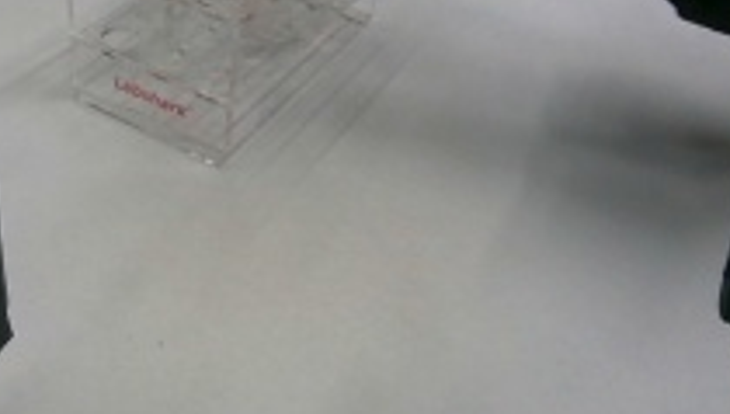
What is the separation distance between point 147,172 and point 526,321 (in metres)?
0.157

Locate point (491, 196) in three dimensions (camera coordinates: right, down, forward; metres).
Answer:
(0.053, -0.005, 0.332)

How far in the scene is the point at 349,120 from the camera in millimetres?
352

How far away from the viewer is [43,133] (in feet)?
1.000

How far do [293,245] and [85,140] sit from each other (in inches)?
3.97

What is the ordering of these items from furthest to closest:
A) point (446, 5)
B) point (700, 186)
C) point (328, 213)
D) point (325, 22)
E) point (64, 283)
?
point (446, 5), point (325, 22), point (700, 186), point (328, 213), point (64, 283)

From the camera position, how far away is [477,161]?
1.141 feet

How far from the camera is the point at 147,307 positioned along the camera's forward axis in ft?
0.833

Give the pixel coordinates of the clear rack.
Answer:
(227, 19)

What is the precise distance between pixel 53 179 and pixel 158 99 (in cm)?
5.7

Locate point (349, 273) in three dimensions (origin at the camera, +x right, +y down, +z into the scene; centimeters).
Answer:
(-0.7, 2.4, 28.4)

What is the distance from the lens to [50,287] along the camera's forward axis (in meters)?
0.251

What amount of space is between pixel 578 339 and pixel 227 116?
158 mm

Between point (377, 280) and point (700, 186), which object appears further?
point (700, 186)

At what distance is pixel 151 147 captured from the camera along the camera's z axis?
1.021ft

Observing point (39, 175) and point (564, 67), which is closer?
point (39, 175)

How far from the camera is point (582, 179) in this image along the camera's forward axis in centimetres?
35.4

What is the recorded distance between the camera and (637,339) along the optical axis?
29.0cm
